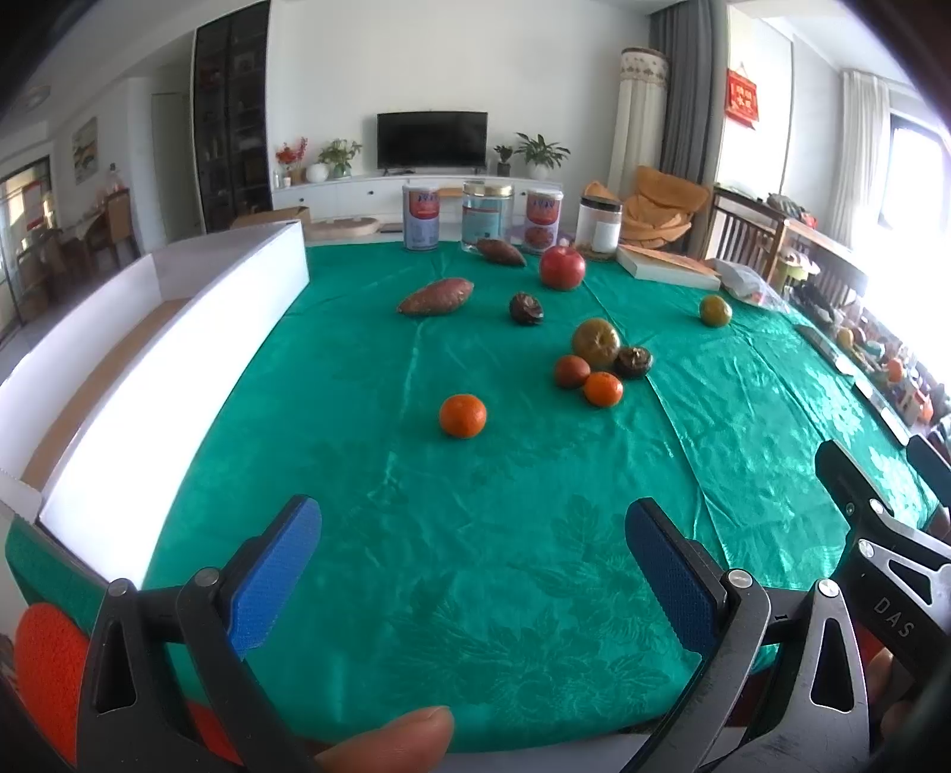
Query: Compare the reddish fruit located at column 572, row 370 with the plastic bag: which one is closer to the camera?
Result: I'd say the reddish fruit.
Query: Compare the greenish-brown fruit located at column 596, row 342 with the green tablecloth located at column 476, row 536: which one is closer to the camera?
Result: I'd say the green tablecloth.
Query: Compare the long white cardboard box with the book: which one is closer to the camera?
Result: I'd say the long white cardboard box.
